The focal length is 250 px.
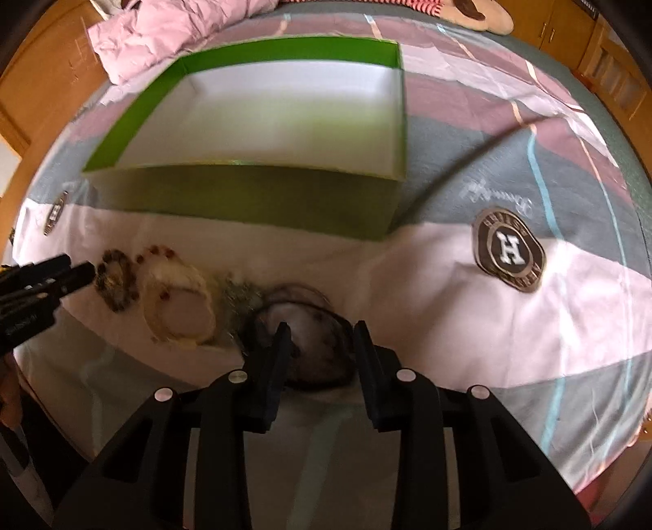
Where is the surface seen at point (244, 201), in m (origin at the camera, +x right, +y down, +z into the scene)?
(-0.052, -0.043, 0.159)

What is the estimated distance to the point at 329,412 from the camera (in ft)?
0.470

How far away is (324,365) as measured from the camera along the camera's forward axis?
5.86 inches

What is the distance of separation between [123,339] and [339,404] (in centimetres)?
19.0

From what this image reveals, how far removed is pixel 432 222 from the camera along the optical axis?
18.3 cm

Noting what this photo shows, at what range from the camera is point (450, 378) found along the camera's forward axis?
0.144 meters

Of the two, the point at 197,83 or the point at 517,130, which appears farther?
the point at 197,83

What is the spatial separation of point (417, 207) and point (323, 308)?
10.8 cm

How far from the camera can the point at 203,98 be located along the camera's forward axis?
0.864ft

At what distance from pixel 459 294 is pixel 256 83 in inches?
12.83

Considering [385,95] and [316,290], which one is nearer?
[316,290]

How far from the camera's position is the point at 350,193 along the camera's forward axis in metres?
0.131

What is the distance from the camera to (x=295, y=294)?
0.167 metres

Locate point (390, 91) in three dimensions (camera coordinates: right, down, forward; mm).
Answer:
(80, -204, 234)

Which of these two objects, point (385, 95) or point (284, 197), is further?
point (385, 95)

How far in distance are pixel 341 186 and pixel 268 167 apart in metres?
0.039

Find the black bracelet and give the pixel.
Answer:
(301, 326)

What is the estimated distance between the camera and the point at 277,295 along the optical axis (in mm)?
166
